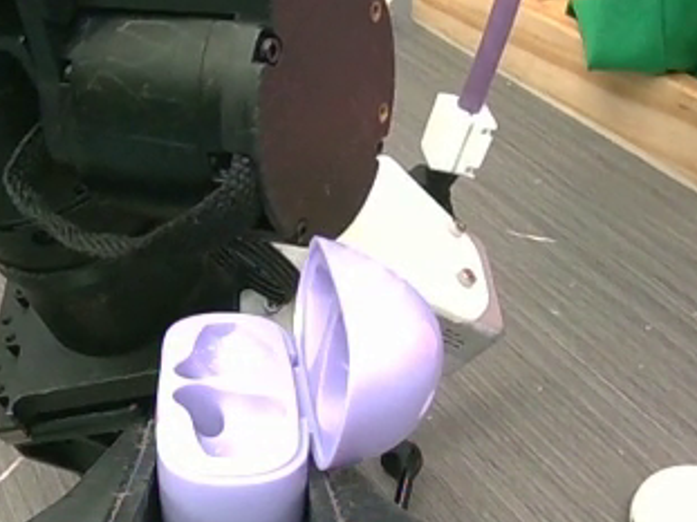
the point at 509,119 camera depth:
58.6 cm
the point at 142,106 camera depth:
16.4 cm
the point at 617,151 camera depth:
55.7 cm
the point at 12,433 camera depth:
25.6 cm
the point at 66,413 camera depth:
26.0 cm
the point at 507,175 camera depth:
53.4 cm
